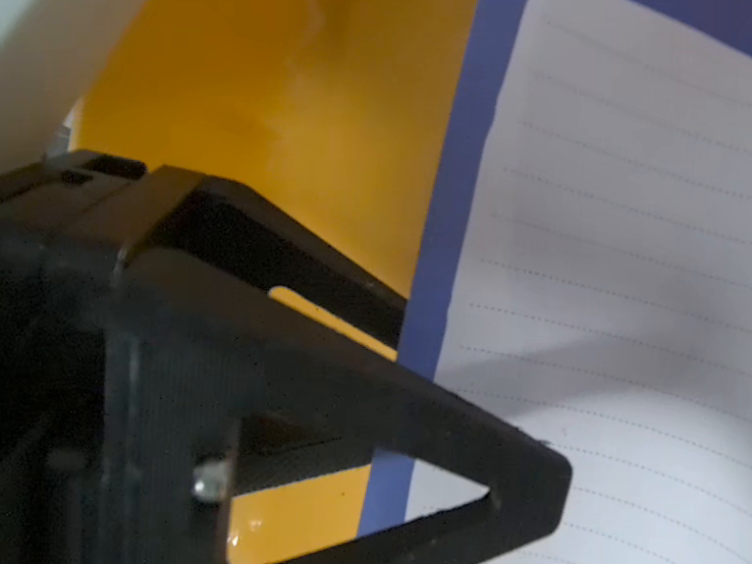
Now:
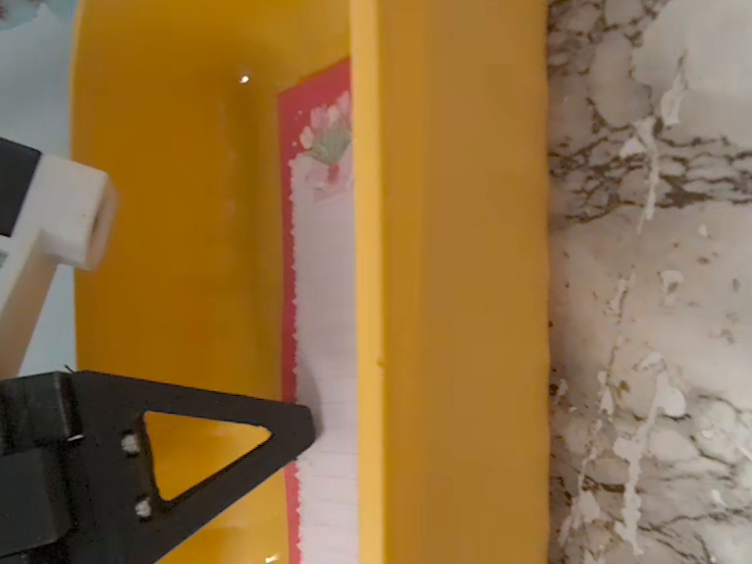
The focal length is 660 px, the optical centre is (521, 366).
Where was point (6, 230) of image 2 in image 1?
moved
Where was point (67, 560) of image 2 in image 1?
moved
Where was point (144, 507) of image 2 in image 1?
moved
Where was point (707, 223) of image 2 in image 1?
out of view
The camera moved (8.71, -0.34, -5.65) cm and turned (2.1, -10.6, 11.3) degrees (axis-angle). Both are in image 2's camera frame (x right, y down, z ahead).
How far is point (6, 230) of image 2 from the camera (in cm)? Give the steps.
Match in image 1: it moved, so can't triangulate
Depth by eye ≈ 20.2 cm
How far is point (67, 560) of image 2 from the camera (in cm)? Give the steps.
Match in image 1: it moved, so can't triangulate
Depth by eye ≈ 19.4 cm
